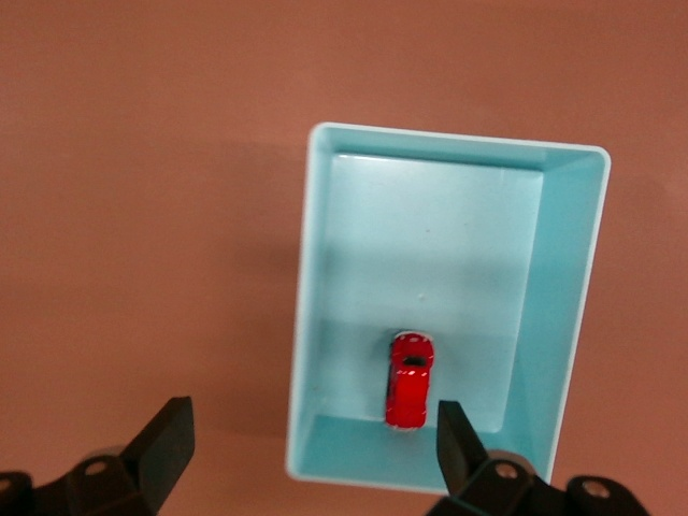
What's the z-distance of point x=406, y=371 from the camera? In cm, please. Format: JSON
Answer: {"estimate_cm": 42.4}
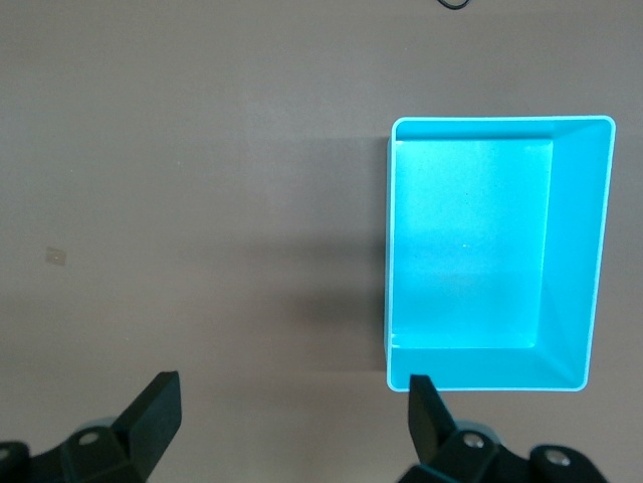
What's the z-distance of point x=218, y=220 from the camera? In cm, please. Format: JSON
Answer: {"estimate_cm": 54.5}
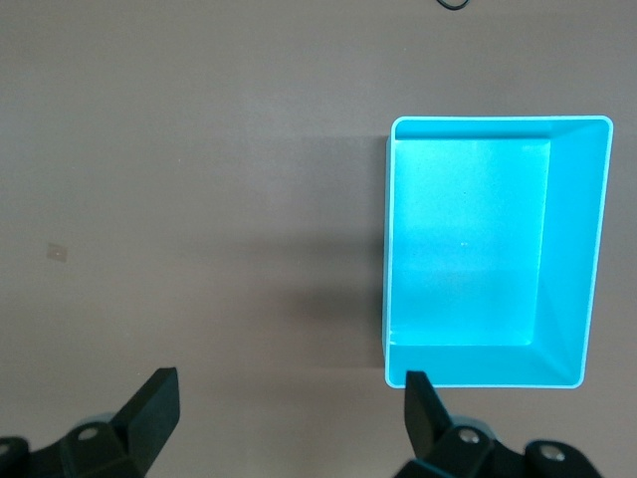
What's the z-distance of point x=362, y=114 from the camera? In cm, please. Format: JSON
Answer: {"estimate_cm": 51.9}
